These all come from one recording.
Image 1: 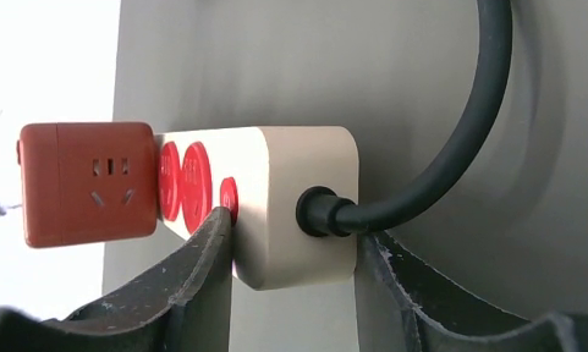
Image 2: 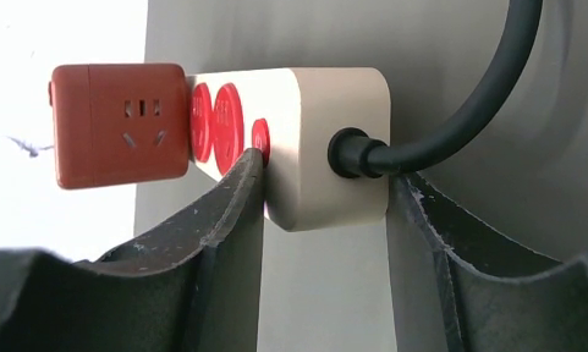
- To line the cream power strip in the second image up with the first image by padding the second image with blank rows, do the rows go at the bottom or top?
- Top
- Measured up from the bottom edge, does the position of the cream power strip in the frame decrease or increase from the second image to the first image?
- Decrease
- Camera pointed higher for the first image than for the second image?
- Yes
